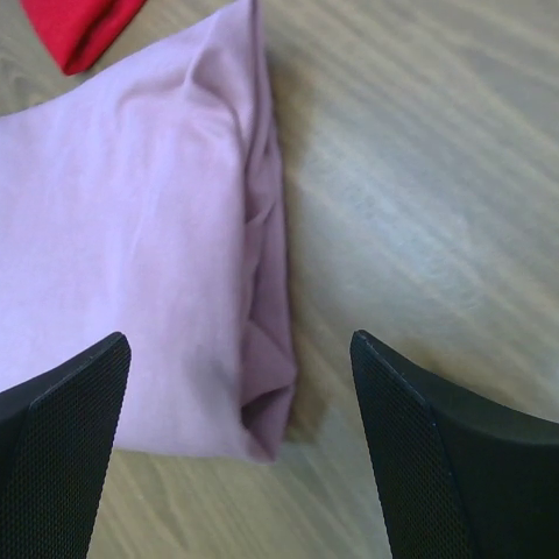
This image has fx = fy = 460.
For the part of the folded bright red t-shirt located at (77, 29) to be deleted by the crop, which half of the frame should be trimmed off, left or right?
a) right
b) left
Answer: b
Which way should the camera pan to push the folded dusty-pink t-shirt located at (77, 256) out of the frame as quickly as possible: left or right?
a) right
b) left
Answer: a
